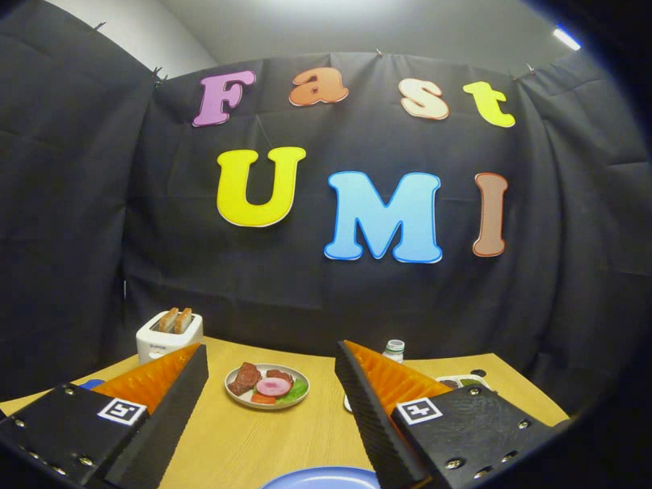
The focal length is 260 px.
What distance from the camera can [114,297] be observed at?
84.7 centimetres

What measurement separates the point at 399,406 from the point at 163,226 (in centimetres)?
105.7

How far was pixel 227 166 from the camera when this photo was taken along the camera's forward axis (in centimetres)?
87.3

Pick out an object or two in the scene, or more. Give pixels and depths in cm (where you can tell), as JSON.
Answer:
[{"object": "white plate", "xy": [267, 387], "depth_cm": 51.4}, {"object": "light-rimmed dish", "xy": [463, 381], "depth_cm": 55.6}, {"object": "white toaster", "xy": [169, 341], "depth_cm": 43.2}, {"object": "small white-capped bottle", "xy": [394, 350], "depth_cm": 48.9}, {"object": "wooden table", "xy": [238, 443]}]

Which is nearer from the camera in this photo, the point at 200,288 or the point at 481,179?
the point at 481,179

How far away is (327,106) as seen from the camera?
835 mm

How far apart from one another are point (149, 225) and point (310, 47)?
205.0 centimetres

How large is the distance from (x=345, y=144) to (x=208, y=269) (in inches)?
27.14

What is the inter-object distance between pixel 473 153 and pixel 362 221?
0.501 meters

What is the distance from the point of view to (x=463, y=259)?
775mm

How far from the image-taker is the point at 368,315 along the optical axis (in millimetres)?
804

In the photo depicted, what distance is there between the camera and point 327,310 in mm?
817

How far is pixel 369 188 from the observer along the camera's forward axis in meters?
0.804

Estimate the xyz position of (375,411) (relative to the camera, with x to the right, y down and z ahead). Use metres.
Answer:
(0.023, 0.073, 0.081)

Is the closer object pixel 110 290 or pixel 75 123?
pixel 75 123

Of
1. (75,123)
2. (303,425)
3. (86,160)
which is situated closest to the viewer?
(303,425)

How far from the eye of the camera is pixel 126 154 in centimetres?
81.9

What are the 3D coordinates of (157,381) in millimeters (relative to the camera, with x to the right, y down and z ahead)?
(-70, 71, 84)
